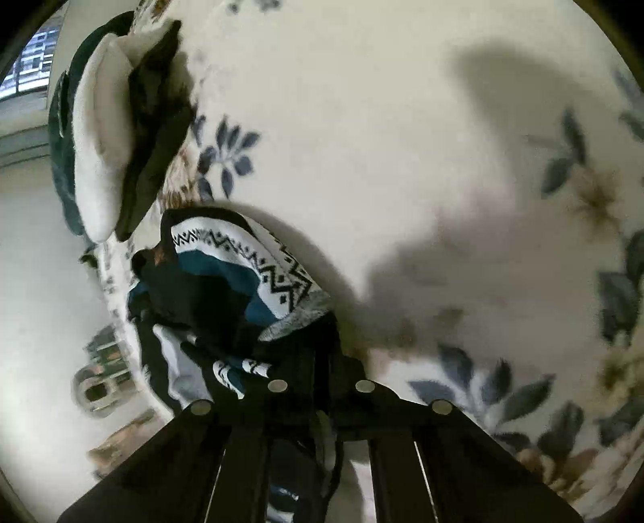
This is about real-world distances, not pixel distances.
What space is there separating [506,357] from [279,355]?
0.386 ft

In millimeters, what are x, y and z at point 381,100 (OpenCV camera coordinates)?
(26, -83, 97)

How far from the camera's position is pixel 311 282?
0.129 metres

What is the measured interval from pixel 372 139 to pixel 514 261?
86mm

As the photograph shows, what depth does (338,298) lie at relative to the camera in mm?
132

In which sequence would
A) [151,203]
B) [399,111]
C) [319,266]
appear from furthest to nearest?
[151,203] → [319,266] → [399,111]

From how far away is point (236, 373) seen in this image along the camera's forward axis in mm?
142

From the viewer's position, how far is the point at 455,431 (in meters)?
0.055

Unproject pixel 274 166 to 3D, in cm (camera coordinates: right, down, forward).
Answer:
(-3.2, -6.4, 13.8)

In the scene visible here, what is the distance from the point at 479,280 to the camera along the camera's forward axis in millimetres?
92

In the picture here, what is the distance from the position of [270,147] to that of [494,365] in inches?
6.88

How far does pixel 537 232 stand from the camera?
0.241ft

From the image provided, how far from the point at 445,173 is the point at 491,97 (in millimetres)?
45

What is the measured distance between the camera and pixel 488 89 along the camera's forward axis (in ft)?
0.224

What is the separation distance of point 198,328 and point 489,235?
19.6 centimetres

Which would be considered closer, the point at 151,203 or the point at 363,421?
the point at 363,421

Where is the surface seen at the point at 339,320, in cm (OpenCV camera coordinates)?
(0.7, 2.7, 13.4)

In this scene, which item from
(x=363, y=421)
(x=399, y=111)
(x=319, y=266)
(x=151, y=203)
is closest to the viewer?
(x=363, y=421)

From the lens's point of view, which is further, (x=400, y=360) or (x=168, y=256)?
(x=168, y=256)

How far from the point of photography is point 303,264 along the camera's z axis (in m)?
0.139

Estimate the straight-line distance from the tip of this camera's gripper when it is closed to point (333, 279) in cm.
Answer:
3.2

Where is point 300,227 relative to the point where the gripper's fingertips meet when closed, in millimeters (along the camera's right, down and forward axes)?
(-16, -61, 7)

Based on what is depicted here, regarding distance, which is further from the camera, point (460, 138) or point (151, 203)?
point (151, 203)

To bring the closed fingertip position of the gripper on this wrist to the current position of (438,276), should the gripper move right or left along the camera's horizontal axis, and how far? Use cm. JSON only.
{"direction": "right", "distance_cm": 4.8}

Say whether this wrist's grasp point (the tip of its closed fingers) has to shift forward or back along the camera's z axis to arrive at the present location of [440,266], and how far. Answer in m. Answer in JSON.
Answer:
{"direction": "back", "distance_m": 0.028}

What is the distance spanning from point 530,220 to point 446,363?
0.257ft

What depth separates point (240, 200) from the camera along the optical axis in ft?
0.515
